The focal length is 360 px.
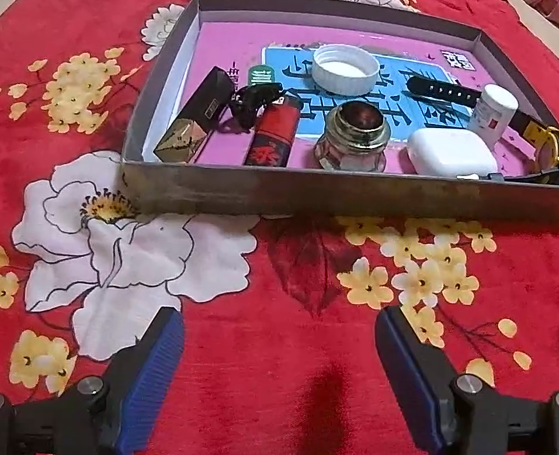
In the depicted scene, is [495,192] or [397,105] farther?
[397,105]

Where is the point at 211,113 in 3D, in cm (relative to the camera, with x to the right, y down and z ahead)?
(-4.0, -6.6, 19.7)

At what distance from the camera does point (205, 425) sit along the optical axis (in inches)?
5.09

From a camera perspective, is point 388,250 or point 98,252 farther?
point 388,250

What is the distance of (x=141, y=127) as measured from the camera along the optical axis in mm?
183

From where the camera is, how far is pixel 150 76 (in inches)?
7.80

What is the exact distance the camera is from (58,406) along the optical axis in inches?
2.51

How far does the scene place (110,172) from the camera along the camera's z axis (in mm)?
185

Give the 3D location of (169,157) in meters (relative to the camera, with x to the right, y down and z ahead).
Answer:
(-0.057, -0.036, 0.177)

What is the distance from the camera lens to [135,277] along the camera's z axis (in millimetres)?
161

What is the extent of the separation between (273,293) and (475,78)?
284 mm

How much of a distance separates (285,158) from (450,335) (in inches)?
5.14

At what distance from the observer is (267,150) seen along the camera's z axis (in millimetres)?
194

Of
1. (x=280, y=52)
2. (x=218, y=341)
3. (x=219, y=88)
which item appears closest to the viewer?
(x=218, y=341)

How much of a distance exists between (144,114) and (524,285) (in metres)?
0.25

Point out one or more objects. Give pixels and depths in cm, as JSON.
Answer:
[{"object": "box", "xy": [345, 200], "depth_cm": 18.3}]

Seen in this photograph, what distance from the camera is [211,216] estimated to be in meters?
0.19

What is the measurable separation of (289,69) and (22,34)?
0.30 meters
